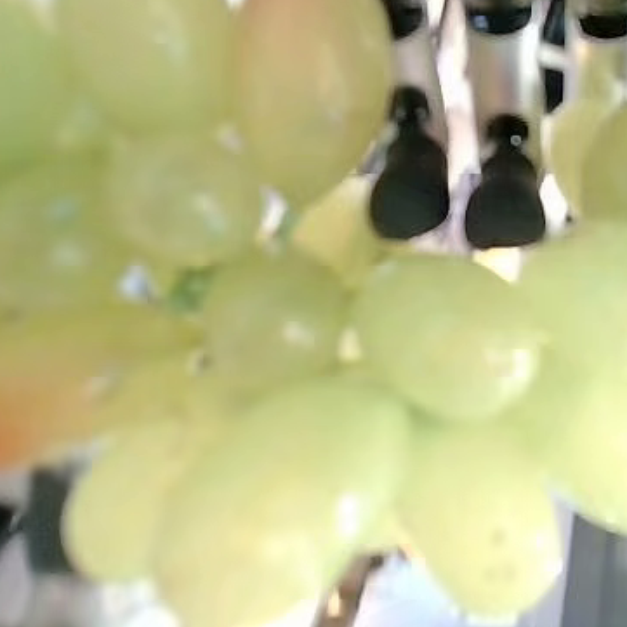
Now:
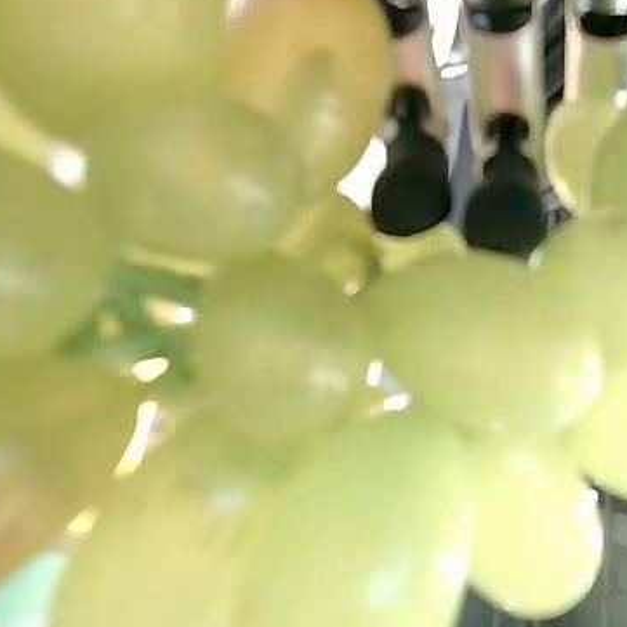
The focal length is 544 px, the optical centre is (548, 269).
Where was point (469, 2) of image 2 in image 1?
on the gripper
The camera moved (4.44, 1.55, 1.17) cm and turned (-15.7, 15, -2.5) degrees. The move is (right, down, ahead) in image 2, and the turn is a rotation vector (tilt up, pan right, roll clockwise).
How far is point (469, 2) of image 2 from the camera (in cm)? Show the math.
Match in image 1: it moves with the camera, so can't triangulate
Depth by eye ≈ 9.8 cm
